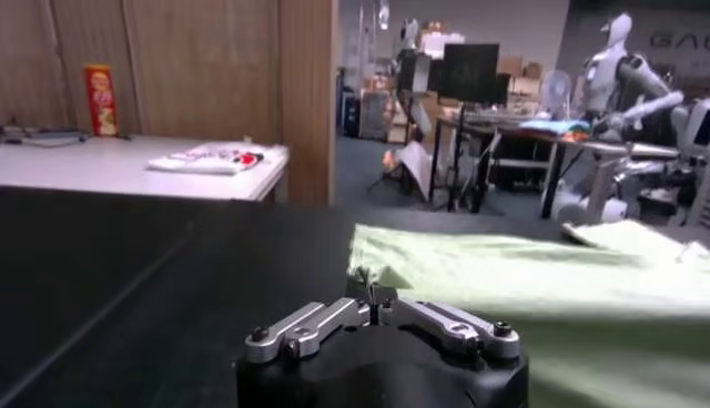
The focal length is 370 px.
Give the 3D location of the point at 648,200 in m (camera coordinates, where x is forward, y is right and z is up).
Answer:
(2.867, 2.328, 0.039)

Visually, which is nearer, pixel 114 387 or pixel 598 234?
pixel 114 387

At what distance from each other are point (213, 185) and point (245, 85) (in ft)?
2.468

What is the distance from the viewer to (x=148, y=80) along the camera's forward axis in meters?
1.255

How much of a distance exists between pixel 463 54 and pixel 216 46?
4.772ft

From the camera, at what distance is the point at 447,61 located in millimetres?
2188

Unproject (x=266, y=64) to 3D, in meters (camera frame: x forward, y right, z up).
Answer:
(1.336, -0.327, 0.515)

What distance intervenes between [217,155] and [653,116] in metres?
2.758

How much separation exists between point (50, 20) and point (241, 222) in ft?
4.793

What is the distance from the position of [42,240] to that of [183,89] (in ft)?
3.252

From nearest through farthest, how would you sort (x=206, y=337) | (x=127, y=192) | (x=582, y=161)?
(x=206, y=337) → (x=127, y=192) → (x=582, y=161)

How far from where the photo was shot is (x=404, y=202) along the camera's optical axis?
3.270 meters

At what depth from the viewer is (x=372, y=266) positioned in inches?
16.91

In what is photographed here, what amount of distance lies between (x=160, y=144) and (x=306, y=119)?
43.4 cm

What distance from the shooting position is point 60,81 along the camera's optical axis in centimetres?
140.1

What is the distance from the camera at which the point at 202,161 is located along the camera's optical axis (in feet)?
2.719

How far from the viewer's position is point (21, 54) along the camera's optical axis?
133.5 cm

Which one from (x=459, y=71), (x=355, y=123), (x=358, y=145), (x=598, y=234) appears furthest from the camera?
(x=355, y=123)

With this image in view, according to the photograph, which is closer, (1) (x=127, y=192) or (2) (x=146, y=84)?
(1) (x=127, y=192)

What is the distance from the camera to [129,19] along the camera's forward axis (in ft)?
3.879

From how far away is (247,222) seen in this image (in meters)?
0.535

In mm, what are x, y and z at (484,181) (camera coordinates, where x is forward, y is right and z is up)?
(2271, 803, 148)

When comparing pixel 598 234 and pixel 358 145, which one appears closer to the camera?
pixel 598 234
